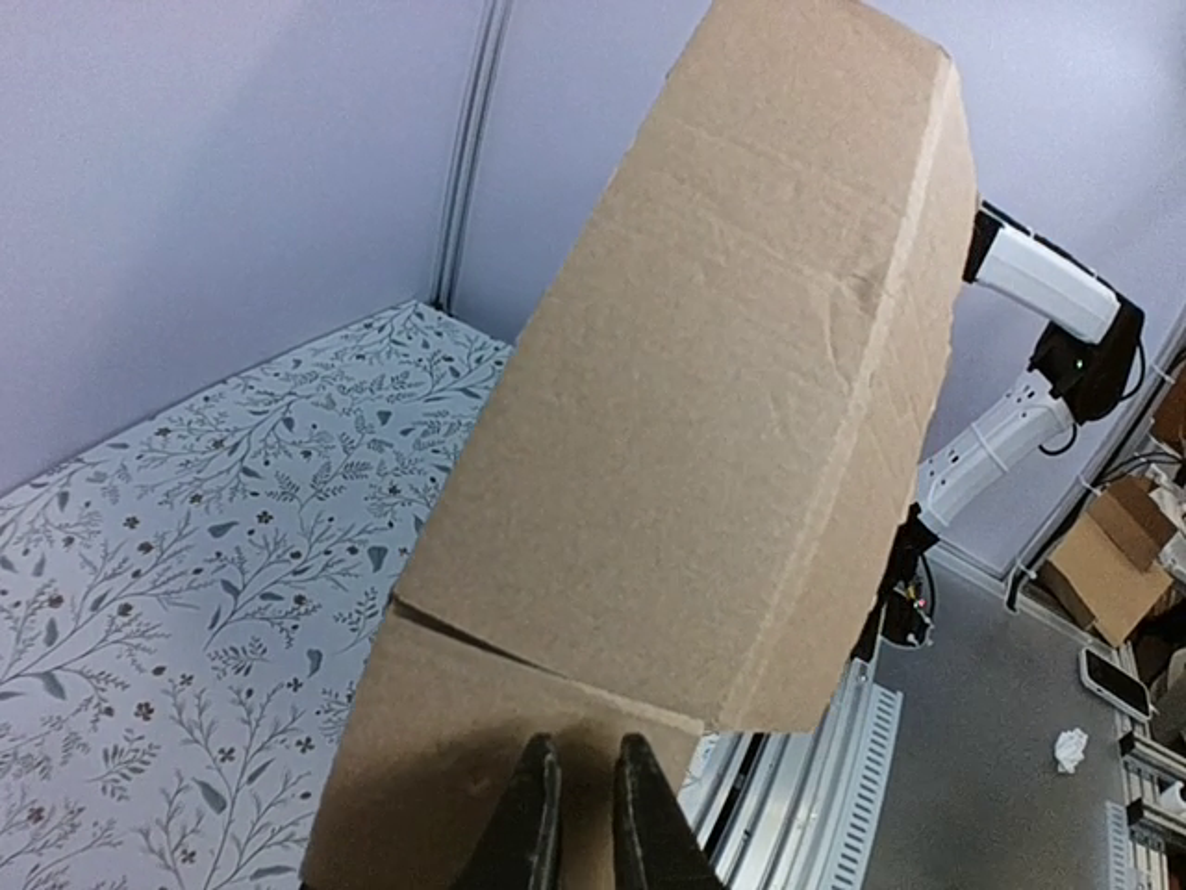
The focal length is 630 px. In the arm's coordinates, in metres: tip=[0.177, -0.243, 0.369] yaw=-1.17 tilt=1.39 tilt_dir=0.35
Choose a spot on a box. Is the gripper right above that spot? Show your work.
Box: at (656, 538)
Where the gripper would land: (588, 763)
Offset right in the picture ≈ 0.005 m
Offset up in the picture ≈ 0.029 m
Picture right, in the arm's axes = (cos(yaw), sin(yaw)) = (cos(-1.17), sin(-1.17)) = (0.390, -0.921)
Picture up, in the arm's axes = (-sin(yaw), cos(yaw)) = (0.921, 0.390)
Move = offset right × picture right + offset up × picture up = 0.005 × (0.390, -0.921) + 0.029 × (0.921, 0.390) = (0.029, 0.007) m
Target = tip + move = (0.177, -0.243) + (0.029, 0.007) = (0.206, -0.236) m
Length of the move = √(0.029² + 0.007²) = 0.030 m
Lined up (within 0.02 m)? 0.030 ≥ 0.02, so no
